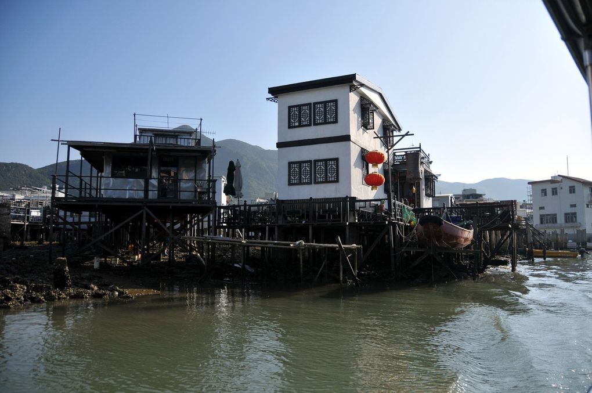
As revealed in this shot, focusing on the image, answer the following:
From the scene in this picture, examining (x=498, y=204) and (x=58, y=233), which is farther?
(x=58, y=233)

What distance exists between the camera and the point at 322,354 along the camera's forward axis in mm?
9109

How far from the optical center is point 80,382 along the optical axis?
738cm

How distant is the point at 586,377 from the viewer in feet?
26.9

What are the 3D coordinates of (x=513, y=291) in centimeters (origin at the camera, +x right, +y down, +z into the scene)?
(967, 422, 1892)

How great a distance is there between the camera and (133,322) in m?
11.6

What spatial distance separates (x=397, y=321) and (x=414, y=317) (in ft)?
2.74

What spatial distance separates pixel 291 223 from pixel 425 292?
7081 millimetres

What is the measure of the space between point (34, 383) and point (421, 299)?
13.1 meters

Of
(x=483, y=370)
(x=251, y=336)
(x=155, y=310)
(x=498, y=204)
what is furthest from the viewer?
(x=498, y=204)

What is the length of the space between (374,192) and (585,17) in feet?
77.0

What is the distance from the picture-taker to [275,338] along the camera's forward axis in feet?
34.0

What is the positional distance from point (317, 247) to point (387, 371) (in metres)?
9.09

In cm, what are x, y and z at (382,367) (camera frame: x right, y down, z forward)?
(169, 336, 836)

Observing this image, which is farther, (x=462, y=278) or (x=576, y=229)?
(x=576, y=229)

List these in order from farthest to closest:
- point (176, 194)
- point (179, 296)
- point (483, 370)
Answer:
point (176, 194)
point (179, 296)
point (483, 370)

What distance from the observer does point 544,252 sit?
42.1 m

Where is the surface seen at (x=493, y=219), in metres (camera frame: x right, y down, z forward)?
(11.70, 1.34, 25.25)

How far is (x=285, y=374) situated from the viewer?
7965 millimetres

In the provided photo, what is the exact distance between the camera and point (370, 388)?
7363 mm

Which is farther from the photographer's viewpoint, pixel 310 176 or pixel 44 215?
pixel 44 215

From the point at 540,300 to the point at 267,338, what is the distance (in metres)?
12.2

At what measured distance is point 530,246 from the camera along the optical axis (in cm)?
4134
